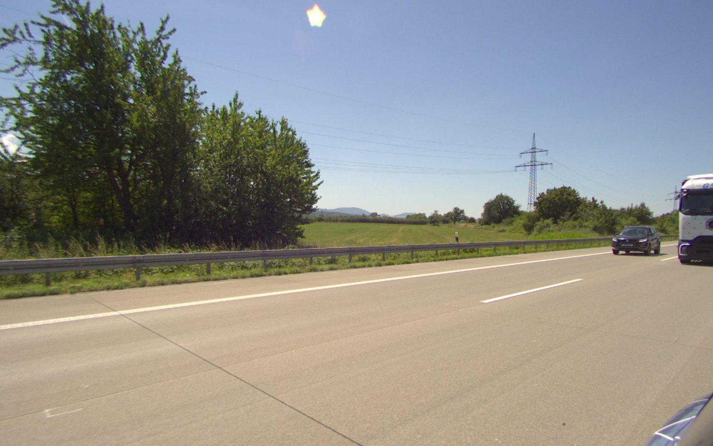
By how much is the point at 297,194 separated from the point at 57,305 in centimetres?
1582

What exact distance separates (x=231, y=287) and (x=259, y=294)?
1.40 m

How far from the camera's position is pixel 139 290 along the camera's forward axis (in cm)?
948

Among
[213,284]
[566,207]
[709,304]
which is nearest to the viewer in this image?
[709,304]

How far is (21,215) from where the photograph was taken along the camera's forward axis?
2031 cm

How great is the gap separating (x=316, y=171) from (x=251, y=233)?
5.19 m

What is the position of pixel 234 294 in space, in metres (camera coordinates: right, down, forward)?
(-2.71, 1.52, 9.06)

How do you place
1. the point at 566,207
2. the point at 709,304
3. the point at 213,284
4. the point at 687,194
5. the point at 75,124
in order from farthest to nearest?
the point at 566,207 > the point at 687,194 > the point at 75,124 > the point at 213,284 > the point at 709,304

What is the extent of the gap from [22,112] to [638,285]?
988 inches

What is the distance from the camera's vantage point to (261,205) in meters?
23.8

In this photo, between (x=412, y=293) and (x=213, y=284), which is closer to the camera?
(x=412, y=293)

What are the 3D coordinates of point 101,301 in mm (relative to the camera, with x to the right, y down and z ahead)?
(-5076, 1499, 7974)

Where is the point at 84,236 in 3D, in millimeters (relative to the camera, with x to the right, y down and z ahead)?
(-11307, 556, 16696)

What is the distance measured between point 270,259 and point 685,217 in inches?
713

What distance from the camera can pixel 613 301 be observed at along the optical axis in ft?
28.2

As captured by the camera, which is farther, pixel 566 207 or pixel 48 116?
pixel 566 207

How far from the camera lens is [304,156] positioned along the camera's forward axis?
86.1 feet

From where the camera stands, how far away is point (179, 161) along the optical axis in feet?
63.0

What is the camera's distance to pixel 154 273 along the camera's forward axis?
40.2 feet

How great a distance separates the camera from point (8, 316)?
6.61 m

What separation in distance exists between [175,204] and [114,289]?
408 inches

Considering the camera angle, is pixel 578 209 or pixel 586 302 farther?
pixel 578 209

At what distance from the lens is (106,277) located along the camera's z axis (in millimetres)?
11567
